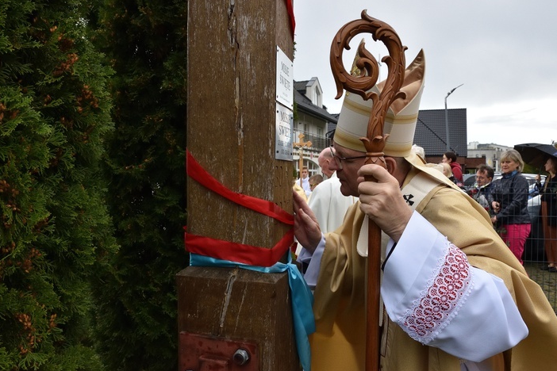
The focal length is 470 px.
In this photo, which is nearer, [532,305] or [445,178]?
[532,305]

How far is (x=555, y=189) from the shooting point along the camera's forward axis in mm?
7107

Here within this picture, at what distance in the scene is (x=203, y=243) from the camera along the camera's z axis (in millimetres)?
1687

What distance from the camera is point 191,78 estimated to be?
167cm

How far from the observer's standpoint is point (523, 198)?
6.96m

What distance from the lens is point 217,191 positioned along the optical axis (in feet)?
5.37

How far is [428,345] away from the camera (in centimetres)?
165

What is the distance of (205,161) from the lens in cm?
165

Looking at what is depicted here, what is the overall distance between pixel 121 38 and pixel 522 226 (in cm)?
634

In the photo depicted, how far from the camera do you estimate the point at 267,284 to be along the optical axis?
1590 millimetres

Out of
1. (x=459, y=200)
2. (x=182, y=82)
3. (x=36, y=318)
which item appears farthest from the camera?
(x=182, y=82)

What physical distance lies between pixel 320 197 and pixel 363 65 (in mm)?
3148

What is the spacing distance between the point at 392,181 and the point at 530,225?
21.2 ft

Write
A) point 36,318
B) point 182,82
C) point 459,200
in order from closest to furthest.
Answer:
point 36,318 → point 459,200 → point 182,82

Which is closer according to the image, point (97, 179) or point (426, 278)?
point (426, 278)

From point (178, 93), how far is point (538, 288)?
2.21 m

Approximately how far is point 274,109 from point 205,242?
1.76 feet

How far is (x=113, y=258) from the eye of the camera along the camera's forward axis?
296 centimetres

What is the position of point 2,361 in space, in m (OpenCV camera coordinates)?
(-0.83, 0.53, 1.40)

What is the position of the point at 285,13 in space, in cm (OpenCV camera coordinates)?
(2, -62, 169)

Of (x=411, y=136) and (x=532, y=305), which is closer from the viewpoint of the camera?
(x=532, y=305)

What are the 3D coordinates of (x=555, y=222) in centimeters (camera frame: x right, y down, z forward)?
(423, 57, 718)

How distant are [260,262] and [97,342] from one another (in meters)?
2.09
